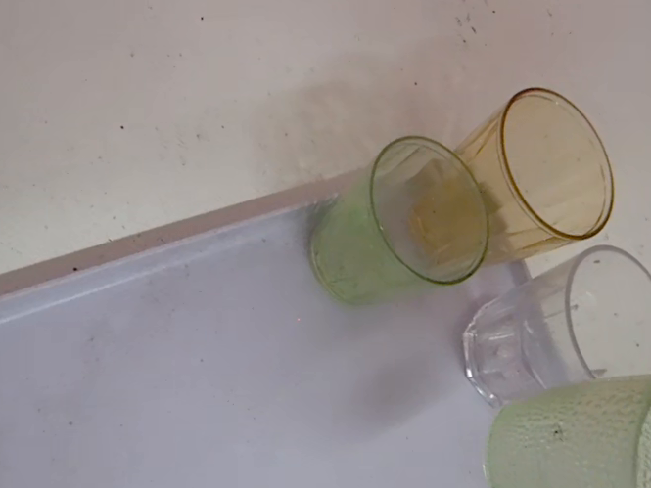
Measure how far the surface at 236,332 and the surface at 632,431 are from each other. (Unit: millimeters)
Around 187 mm.
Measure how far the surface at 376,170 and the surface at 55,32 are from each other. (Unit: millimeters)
Around 184 mm.
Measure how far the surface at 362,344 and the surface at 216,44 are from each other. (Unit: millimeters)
Around 188 mm.
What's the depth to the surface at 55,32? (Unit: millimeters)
346 mm, roughly.
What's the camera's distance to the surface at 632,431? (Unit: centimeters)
Roughly 25.2 cm.
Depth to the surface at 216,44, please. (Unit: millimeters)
That's 397 mm.
